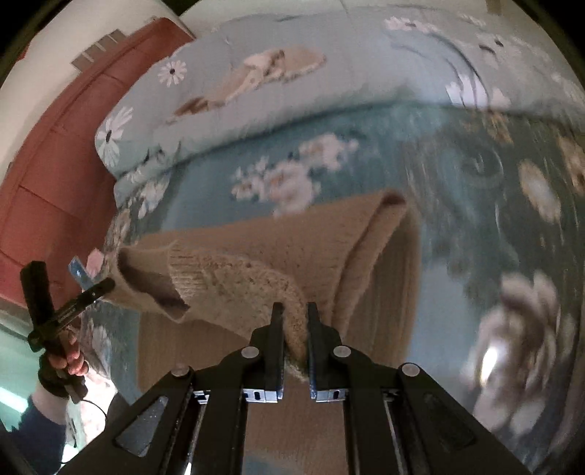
Tell me: the surface at (238, 185) or the surface at (437, 312), which is nearer the camera? Answer: the surface at (437, 312)
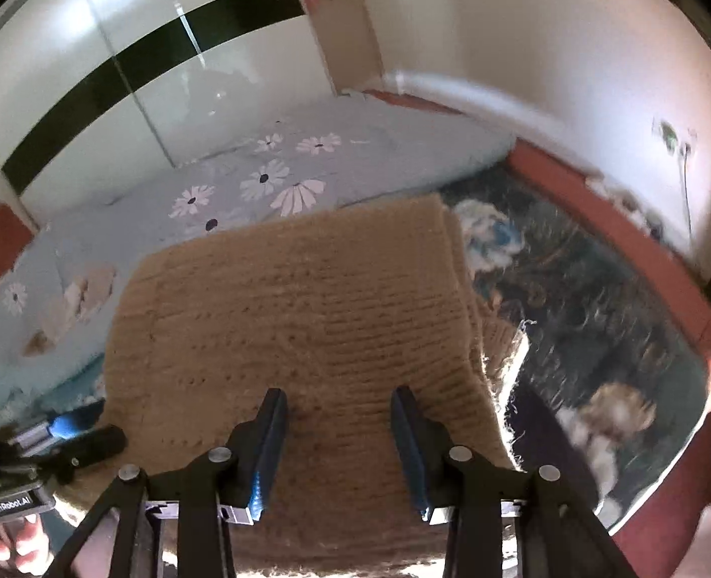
Tell me: the surface at (502, 119) or the surface at (103, 195), which is nearer the camera? Answer: the surface at (103, 195)
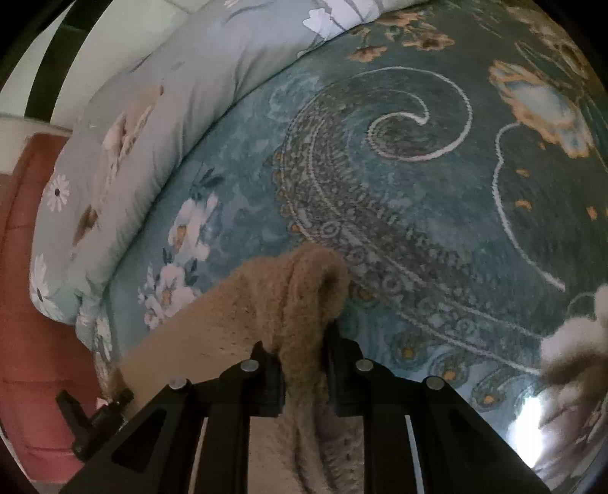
Tell me: the surface at (348, 174) or the surface at (217, 223), which is nearer the camera? Answer: the surface at (348, 174)
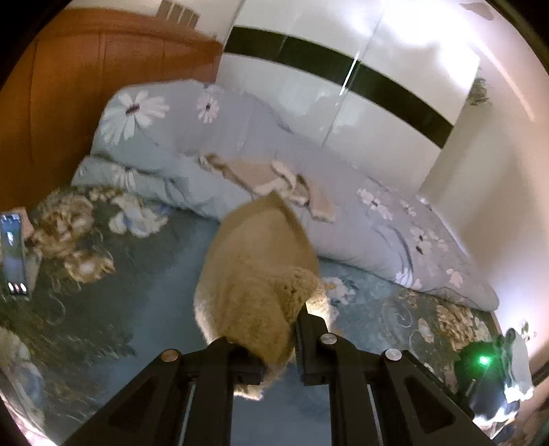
Tell me: the surface at (169, 319) or the surface at (247, 122), which is nearer the camera? Answer: the surface at (169, 319)
